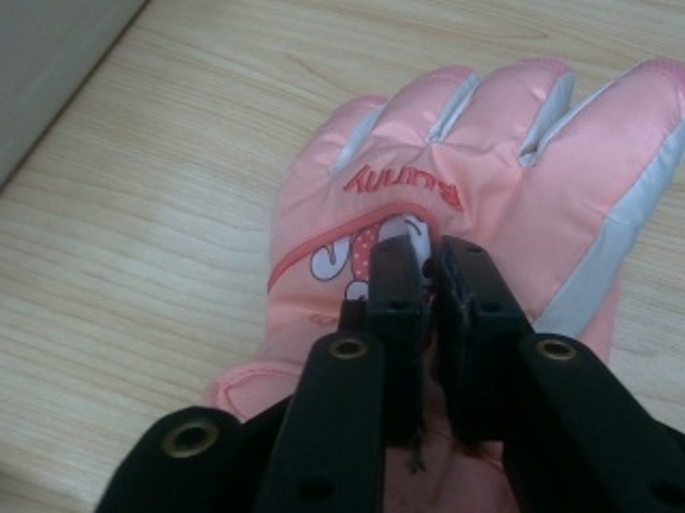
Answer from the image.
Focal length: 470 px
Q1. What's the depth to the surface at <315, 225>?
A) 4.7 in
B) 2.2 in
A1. A

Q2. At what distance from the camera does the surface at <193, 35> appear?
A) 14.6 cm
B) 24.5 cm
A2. B

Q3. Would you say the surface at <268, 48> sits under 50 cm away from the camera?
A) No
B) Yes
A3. B

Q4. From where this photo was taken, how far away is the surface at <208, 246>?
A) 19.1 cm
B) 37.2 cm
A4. A

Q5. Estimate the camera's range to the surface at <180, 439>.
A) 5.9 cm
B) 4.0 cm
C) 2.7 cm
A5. A

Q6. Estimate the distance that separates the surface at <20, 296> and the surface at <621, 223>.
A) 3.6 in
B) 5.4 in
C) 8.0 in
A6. C

